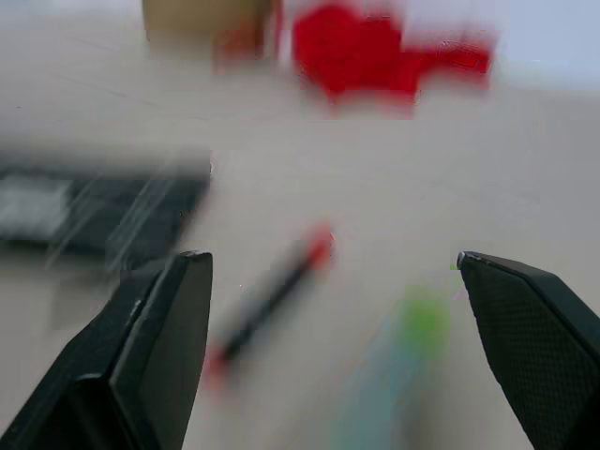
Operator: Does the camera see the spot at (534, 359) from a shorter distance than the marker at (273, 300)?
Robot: yes
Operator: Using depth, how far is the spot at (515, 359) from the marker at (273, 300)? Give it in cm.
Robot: Estimated: 15.0 centimetres.
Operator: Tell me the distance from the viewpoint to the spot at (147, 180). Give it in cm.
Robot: Approximately 28.8 centimetres.
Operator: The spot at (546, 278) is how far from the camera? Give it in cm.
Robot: 7.3 centimetres.
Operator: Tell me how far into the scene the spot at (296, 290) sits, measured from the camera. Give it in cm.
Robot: Close to 21.9 centimetres.
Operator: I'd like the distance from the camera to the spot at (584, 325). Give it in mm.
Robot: The depth is 61 millimetres.
